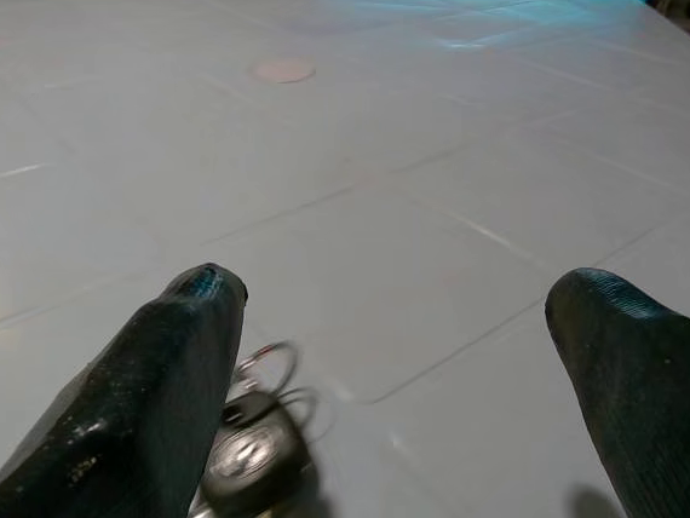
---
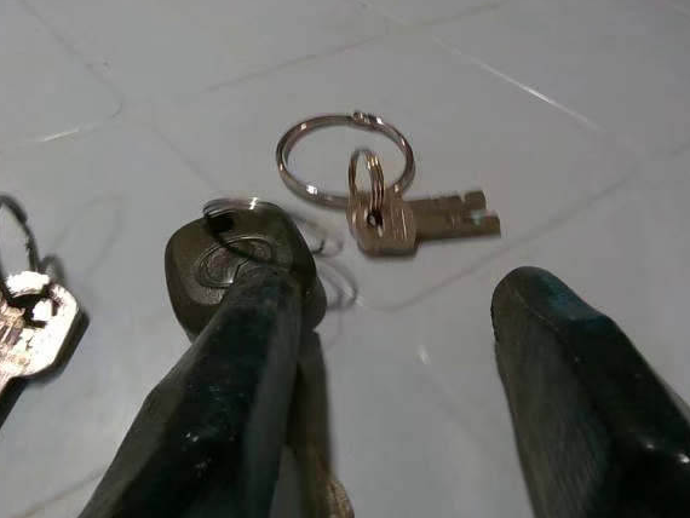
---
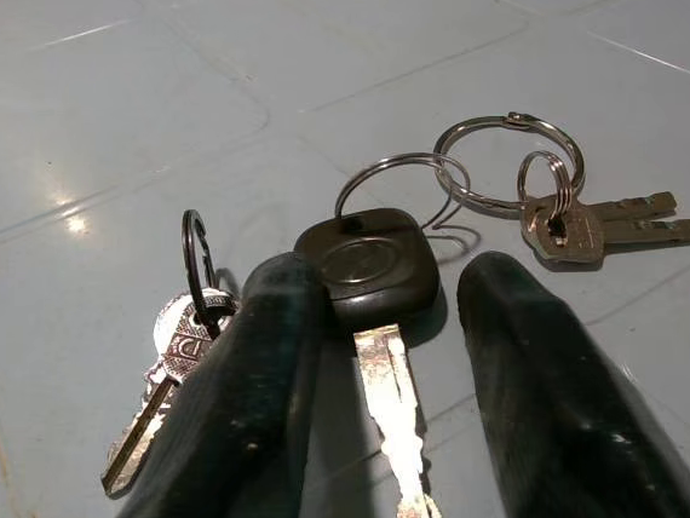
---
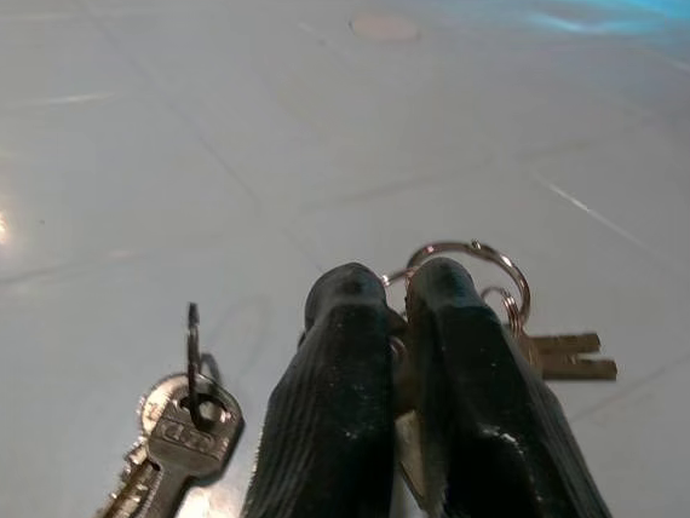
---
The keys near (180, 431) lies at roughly 11.4 cm from the camera.
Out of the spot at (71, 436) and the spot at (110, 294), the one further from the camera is the spot at (110, 294).
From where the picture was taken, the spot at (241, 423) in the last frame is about 11.8 cm away.
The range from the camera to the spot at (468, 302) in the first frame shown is 20.3 cm.
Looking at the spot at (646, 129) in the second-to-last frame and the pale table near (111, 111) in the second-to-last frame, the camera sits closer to the spot at (646, 129) in the second-to-last frame.
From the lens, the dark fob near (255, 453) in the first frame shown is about 14.2 cm away.
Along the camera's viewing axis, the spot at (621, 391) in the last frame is 13.6 cm out.
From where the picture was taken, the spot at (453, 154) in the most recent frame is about 22.2 cm away.
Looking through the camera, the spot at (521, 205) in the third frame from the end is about 14.1 cm away.
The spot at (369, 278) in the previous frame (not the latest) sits 10.2 cm from the camera.
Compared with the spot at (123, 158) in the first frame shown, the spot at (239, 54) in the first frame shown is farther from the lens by 12.8 cm.
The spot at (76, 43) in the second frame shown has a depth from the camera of 18.5 cm.
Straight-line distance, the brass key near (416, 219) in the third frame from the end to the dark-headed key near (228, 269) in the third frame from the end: 5.3 cm.
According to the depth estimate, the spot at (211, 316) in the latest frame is 14.1 cm from the camera.
